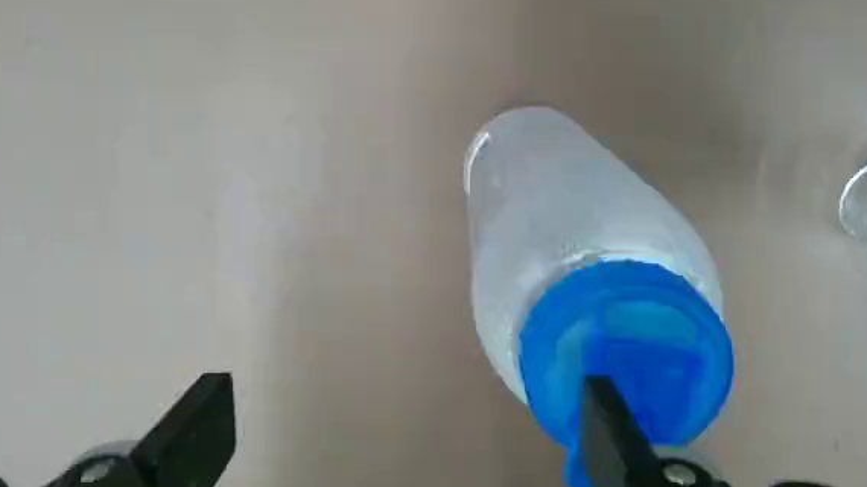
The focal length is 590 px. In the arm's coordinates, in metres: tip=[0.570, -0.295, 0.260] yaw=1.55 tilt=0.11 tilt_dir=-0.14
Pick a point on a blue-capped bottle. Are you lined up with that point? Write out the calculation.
Blue-capped bottle: at (597, 282)
Going straight down, the gripper lands at: (441, 178)
Offset right in the image ~ 0.048 m
Offset up in the image ~ 0.028 m, after correcting for the viewing angle (in raw pixels, the point is below the landing spot)
Image right, in the arm's axes = (cos(yaw), sin(yaw)) = (cos(1.55), sin(1.55)) = (0.021, 1.000)
Image up, in the arm's axes = (-sin(yaw), cos(yaw)) = (-1.000, 0.021)
Move = offset right * image right + offset up * image up = 0.048 * (0.021, 1.000) + 0.028 * (-1.000, 0.021) = (-0.027, 0.049) m
New position = tip + move = (0.570, -0.295) + (-0.027, 0.049) = (0.543, -0.246) m
Length of the move = sqrt((-0.027)**2 + 0.049**2) = 0.056 m
Lined up (within 0.02 m)? 0.056 >= 0.02, so no
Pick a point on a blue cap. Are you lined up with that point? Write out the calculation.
Blue cap: at (627, 321)
Going straight down, the gripper lands at: (441, 178)
Offset right in the image ~ 0.056 m
Offset up in the image ~ 0.019 m, after correcting for the viewing angle (in raw pixels, the point is below the landing spot)
Image right, in the arm's axes = (cos(yaw), sin(yaw)) = (cos(1.55), sin(1.55)) = (0.021, 1.000)
Image up, in the arm's axes = (-sin(yaw), cos(yaw)) = (-1.000, 0.021)
Move = offset right * image right + offset up * image up = 0.056 * (0.021, 1.000) + 0.019 * (-1.000, 0.021) = (-0.018, 0.056) m
New position = tip + move = (0.570, -0.295) + (-0.018, 0.056) = (0.552, -0.239) m
Length of the move = sqrt((-0.018)**2 + 0.056**2) = 0.059 m
Lined up (within 0.02 m)? 0.059 >= 0.02, so no
